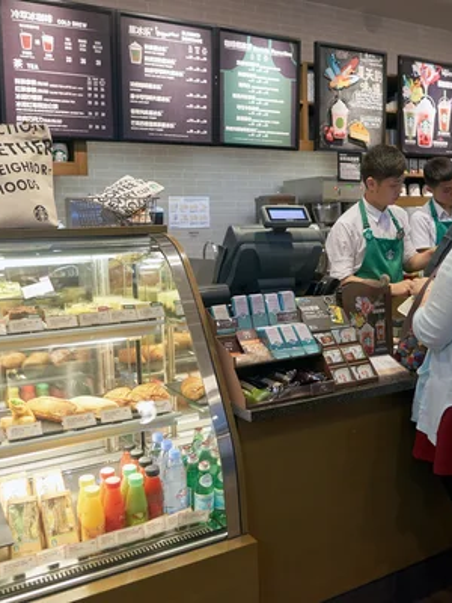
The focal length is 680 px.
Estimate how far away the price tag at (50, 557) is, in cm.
183.0
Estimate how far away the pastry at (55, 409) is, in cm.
204.7
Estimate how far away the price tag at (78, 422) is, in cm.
200.2
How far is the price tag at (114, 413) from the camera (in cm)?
207.0
